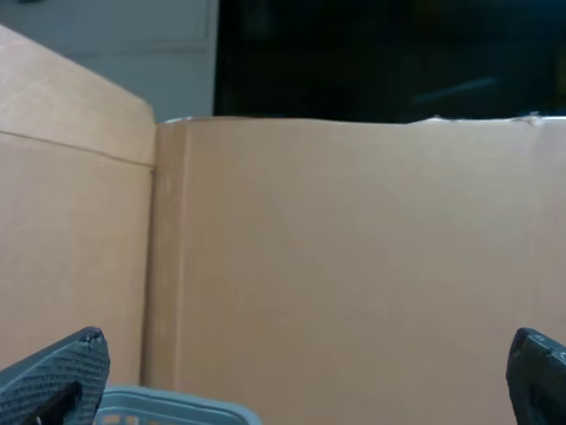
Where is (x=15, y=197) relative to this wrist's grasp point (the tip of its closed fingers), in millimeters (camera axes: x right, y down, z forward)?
(-390, -55, 476)

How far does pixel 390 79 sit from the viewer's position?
2.363 metres

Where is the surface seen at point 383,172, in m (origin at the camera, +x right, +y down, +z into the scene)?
(0.183, -0.072, 0.686)

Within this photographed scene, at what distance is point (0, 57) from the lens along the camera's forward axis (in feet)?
1.740

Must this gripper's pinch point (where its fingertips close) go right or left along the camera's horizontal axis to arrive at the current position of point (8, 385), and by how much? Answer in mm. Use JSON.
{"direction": "left", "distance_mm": 51}

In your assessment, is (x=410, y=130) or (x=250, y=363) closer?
(x=410, y=130)

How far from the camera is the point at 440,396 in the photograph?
0.663 metres

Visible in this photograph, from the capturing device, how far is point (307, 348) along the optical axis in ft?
2.473

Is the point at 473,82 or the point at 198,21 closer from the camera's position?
the point at 473,82

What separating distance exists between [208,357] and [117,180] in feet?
1.375

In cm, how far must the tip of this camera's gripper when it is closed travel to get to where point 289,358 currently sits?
72.2

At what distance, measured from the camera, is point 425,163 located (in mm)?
660

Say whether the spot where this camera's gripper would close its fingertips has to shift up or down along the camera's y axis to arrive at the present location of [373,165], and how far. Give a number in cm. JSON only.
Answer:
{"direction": "up", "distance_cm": 11.9}

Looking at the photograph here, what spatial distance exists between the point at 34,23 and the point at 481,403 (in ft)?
12.359

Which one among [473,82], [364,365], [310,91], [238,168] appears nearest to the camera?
[364,365]

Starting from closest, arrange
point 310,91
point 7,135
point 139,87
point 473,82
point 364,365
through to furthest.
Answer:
point 7,135, point 364,365, point 473,82, point 310,91, point 139,87

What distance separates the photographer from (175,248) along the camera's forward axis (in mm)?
865

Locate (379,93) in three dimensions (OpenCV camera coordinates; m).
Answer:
(0.608, -0.747, 2.386)

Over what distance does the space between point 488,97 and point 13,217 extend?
2392 mm

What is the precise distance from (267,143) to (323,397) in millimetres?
513

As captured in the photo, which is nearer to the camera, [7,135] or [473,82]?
[7,135]

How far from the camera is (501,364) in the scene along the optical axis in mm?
88

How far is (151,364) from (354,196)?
2.003ft

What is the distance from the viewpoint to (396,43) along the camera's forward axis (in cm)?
234.2

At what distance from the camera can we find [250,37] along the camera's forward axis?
8.608 ft

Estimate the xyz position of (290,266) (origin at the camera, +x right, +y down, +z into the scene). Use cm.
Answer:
(1.6, 10.6, 76.0)

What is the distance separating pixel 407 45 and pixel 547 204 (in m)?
2.034
